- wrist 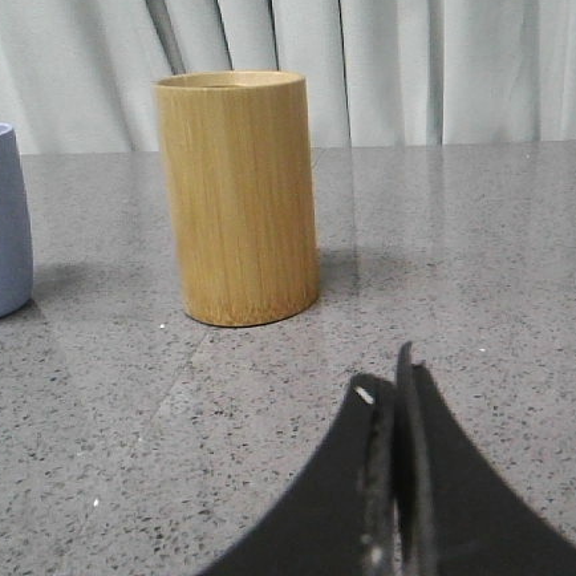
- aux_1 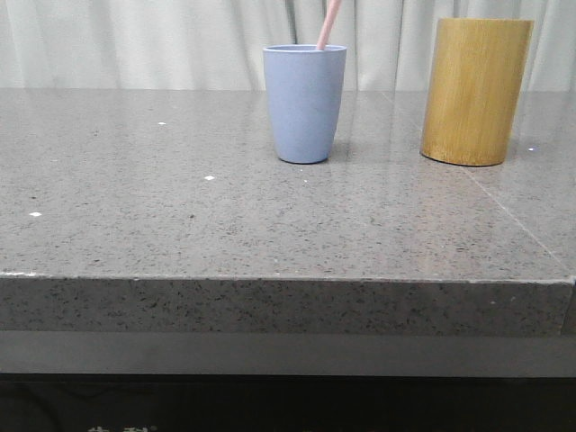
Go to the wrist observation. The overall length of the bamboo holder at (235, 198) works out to one hundred fifty millimetres.
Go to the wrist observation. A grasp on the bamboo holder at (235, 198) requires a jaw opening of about seventy-seven millimetres.
